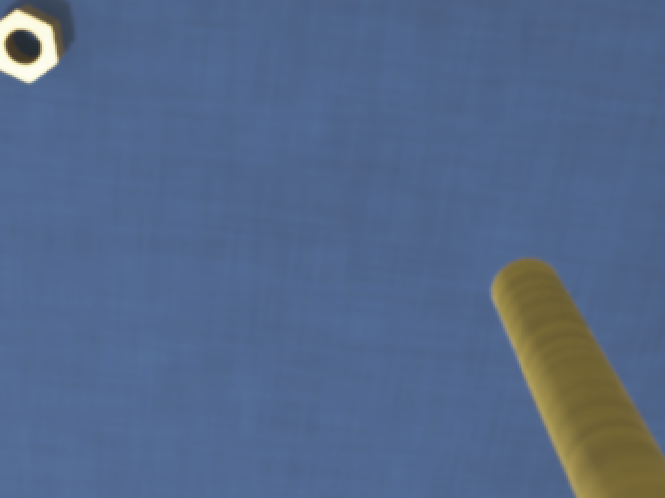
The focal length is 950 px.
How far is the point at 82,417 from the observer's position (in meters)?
0.474

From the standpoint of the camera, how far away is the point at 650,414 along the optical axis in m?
0.475

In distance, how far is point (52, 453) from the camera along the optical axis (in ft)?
1.585

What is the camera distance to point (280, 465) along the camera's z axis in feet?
1.598

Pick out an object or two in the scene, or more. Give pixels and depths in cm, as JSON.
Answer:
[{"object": "nut", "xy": [10, 52], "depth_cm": 38.3}]

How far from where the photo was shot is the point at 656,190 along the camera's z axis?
0.423 metres

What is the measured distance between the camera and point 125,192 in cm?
42.0

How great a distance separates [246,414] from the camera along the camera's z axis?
47.3 cm

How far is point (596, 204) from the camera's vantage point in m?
0.426
